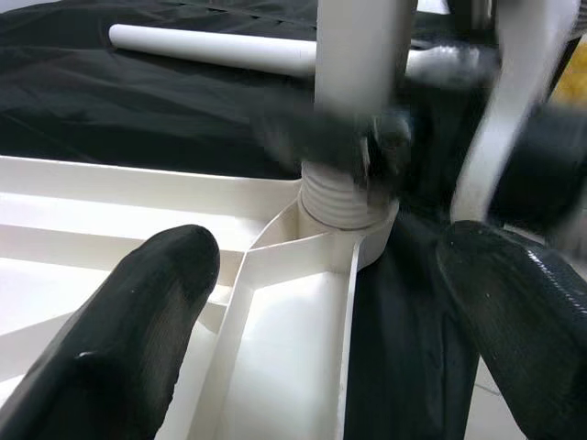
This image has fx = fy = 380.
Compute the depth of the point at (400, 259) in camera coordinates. 219 mm
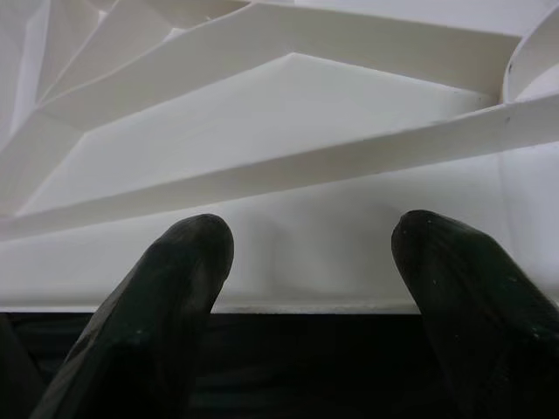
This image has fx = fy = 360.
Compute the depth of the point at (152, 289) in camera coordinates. 63 mm
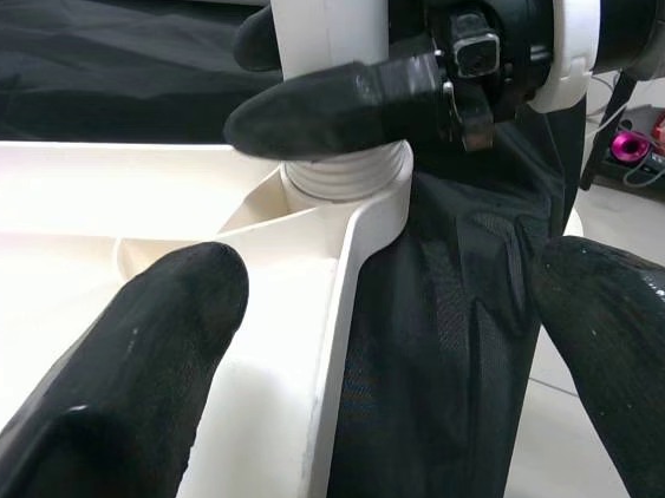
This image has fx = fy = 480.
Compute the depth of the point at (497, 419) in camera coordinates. 161 mm
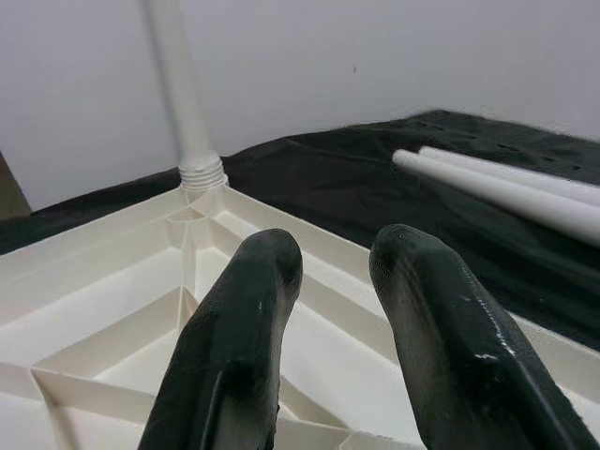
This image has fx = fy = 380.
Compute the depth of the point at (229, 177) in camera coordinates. 462 mm
